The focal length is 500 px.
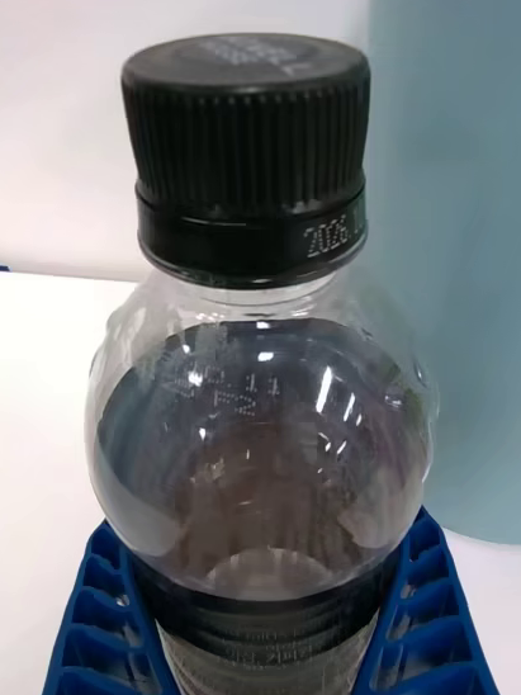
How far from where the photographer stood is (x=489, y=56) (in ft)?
0.347

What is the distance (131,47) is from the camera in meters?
0.267

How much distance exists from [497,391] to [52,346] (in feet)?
0.840

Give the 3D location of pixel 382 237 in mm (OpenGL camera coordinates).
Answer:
(38, 34, -154)

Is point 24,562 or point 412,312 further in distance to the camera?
point 24,562

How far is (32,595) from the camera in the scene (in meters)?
0.189

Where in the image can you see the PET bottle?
(261, 463)

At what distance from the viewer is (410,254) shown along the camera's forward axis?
0.482ft

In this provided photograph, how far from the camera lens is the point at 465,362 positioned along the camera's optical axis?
6.01 inches

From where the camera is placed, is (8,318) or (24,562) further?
(8,318)

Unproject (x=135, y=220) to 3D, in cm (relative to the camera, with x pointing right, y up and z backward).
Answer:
(-8.3, 8.4, -33.4)

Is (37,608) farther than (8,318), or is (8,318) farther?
(8,318)

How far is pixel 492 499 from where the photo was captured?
183 mm

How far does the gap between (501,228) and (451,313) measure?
0.030 meters

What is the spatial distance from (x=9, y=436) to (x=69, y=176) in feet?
0.556

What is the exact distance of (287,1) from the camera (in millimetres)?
241

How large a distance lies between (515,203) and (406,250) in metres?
0.034

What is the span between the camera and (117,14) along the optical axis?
25.8cm
